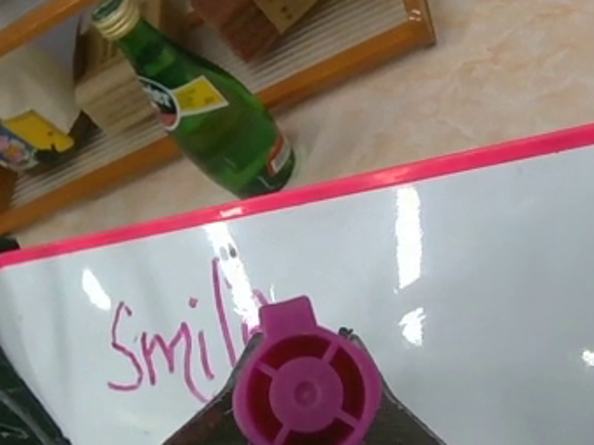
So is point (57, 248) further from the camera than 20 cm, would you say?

yes

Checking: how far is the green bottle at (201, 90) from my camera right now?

48 cm

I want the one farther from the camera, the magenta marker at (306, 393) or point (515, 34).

point (515, 34)

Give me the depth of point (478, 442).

21 cm

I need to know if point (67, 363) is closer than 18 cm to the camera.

no

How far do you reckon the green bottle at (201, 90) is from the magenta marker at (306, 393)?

42 cm

